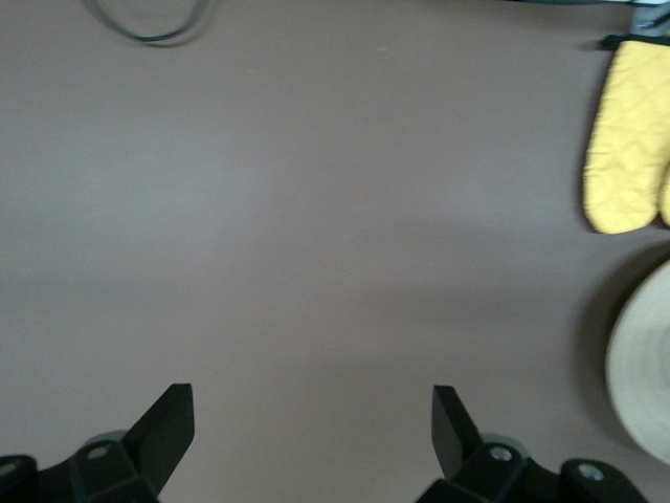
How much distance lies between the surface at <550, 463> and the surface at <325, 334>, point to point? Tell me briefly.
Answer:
roughly 35.4 centimetres
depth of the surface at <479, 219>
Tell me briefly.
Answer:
Around 50.6 centimetres.
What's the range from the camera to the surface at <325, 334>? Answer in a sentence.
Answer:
I'd estimate 51.2 centimetres.
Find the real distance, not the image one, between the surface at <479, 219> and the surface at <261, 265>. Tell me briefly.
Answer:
27.8 centimetres
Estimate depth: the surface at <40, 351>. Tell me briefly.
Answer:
Roughly 50.2 centimetres from the viewpoint.
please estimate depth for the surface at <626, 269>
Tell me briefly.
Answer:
Depth: 52.1 centimetres.
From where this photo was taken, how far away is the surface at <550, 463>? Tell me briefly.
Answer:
Estimated at 54.2 centimetres.
